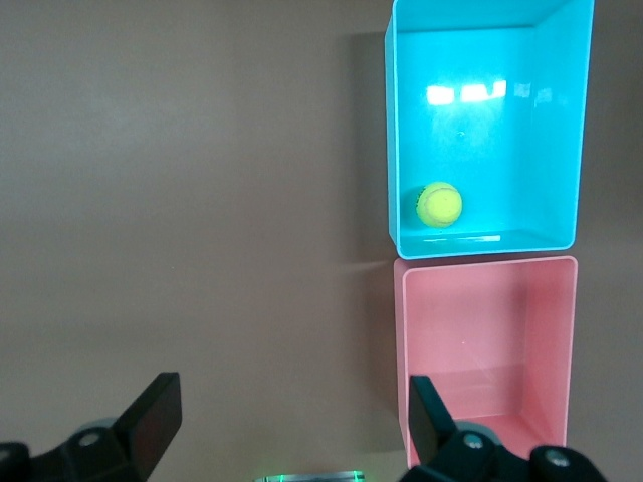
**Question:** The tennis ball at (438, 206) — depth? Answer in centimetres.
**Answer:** 54.3 cm.

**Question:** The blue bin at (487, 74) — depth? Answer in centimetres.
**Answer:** 56.9 cm.

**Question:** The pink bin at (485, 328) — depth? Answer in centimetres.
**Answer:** 64.8 cm.

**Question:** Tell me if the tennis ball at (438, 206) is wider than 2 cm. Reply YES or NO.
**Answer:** YES

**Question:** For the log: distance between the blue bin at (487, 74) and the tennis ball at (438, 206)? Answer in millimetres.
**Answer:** approx 215 mm

